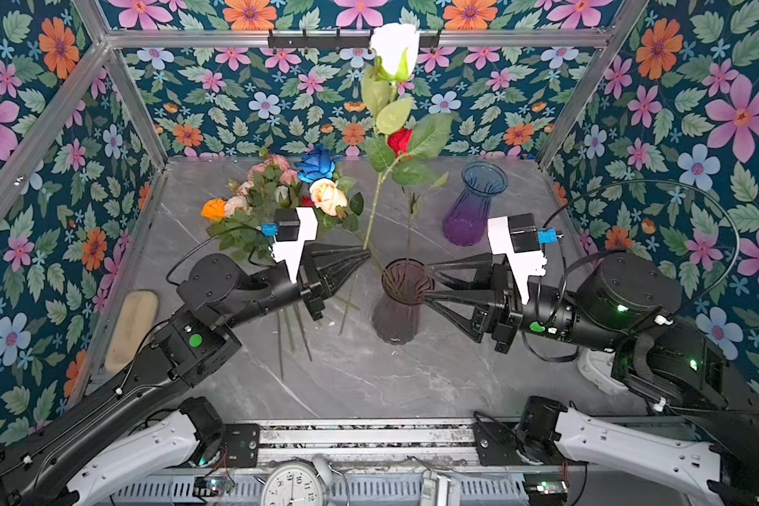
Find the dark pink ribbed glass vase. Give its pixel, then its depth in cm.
(407, 281), 77.8 cm
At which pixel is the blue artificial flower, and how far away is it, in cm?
(319, 164), 61.1 cm
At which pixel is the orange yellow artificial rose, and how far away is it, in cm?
(214, 209), 105.0 cm
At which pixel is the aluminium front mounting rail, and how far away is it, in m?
(352, 435), 0.781 m
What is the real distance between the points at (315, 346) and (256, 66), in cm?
68.8
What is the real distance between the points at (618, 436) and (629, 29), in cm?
84.1
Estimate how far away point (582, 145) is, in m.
1.091
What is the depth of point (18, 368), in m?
0.725
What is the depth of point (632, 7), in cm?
87.9
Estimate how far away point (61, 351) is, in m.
0.837
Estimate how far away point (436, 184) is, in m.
0.681
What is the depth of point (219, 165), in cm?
121.9
